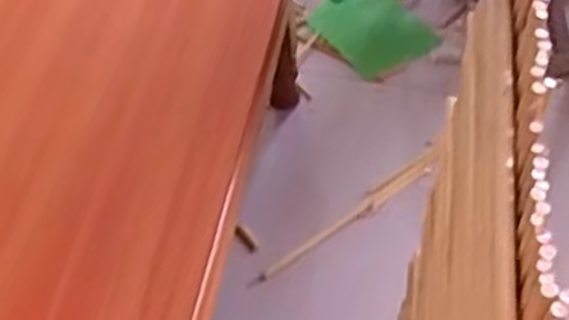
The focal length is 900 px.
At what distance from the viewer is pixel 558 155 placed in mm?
1111

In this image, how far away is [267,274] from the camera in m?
1.013

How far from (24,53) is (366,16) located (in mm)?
546

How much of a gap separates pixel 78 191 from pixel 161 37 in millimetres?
220

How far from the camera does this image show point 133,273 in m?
0.747

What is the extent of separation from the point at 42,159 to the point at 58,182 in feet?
0.112

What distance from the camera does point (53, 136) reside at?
2.857ft

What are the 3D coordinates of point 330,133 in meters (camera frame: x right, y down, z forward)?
(0.062, -0.034, 1.198)

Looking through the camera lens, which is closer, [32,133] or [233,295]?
[32,133]

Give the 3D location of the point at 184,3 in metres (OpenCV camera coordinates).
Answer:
(-0.104, -0.165, 0.994)

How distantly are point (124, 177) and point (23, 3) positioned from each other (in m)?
0.316

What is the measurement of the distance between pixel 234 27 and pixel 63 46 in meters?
0.178

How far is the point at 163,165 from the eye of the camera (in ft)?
2.690

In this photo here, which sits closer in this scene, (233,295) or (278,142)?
(233,295)

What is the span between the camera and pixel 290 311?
41.76 inches

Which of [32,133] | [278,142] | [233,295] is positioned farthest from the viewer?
[278,142]

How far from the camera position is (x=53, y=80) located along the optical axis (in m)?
0.932

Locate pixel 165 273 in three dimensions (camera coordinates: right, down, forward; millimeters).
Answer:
(-95, 92, 739)

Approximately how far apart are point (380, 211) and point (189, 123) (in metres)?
0.308

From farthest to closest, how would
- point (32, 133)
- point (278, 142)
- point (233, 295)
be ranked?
point (278, 142), point (233, 295), point (32, 133)

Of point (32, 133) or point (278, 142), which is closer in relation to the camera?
point (32, 133)

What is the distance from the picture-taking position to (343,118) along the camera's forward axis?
1208mm

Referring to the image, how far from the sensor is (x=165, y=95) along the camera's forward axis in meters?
0.895
